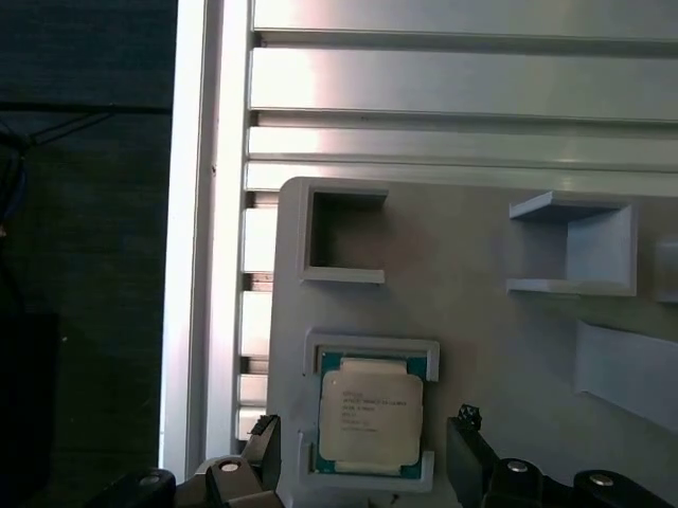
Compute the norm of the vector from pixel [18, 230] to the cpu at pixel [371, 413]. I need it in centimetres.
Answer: 120.8 cm.
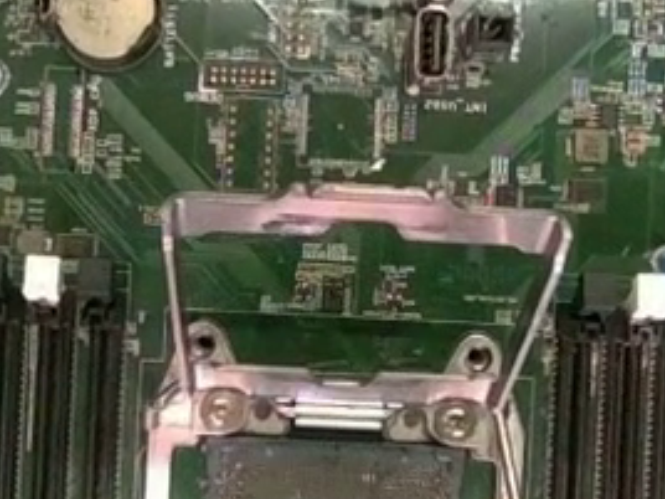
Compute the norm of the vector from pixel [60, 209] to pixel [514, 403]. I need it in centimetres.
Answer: 10.1 cm.
